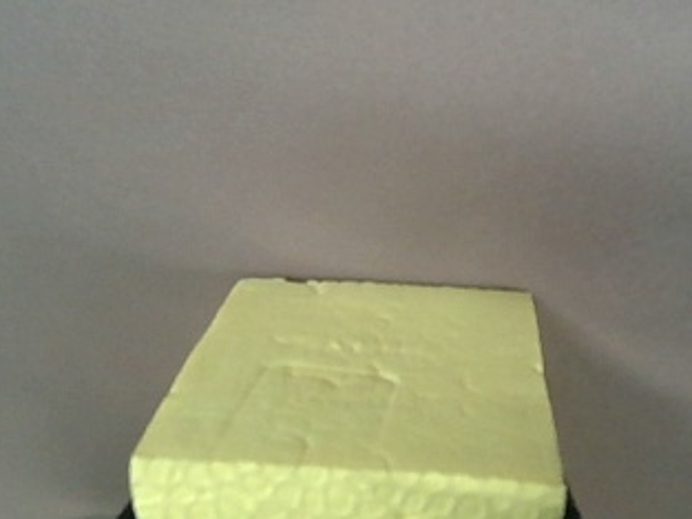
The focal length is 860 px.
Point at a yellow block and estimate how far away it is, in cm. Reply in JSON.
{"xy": [350, 475], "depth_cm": 11.5}
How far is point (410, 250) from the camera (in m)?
0.169
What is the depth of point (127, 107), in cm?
16.5
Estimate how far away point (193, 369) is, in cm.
13.7
